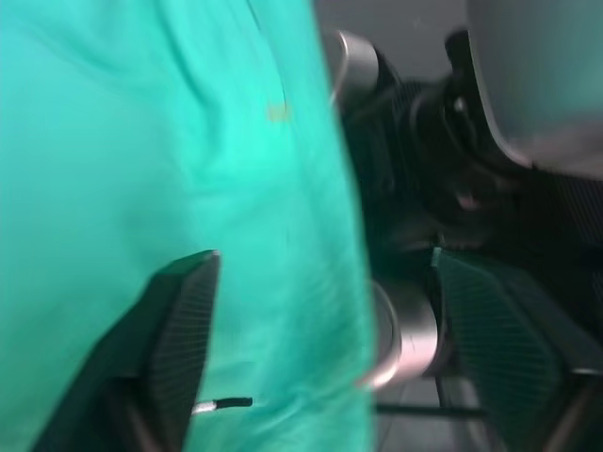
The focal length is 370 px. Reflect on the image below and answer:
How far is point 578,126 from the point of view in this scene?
131 mm

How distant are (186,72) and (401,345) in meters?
0.226

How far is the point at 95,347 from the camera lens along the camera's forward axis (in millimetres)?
66

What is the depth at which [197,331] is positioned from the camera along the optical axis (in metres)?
0.083

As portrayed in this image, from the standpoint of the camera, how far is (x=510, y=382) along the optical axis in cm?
7.2

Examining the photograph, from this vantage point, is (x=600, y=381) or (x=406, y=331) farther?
(x=406, y=331)

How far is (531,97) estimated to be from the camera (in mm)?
139

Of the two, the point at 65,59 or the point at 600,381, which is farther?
the point at 65,59

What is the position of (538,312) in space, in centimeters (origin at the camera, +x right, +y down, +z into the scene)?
(4.5, 1.6, 6.9)

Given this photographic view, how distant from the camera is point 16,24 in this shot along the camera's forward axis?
11.7 centimetres

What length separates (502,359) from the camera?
0.074 metres

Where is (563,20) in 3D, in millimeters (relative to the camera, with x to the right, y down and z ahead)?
(91, -72, 127)

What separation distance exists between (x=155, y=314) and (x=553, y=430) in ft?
0.244

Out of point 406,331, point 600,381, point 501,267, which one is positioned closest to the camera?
point 600,381

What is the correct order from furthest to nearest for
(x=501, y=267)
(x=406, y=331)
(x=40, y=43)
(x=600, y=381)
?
(x=406, y=331)
(x=40, y=43)
(x=501, y=267)
(x=600, y=381)

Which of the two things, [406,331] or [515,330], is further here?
[406,331]

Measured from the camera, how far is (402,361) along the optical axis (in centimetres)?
27.2

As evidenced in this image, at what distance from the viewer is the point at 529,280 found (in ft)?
0.262

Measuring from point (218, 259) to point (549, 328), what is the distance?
2.81 inches

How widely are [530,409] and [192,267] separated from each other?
2.87 inches

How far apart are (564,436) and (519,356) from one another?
1.4 cm

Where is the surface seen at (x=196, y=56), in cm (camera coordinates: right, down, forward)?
(-4.1, -6.6, 14.3)
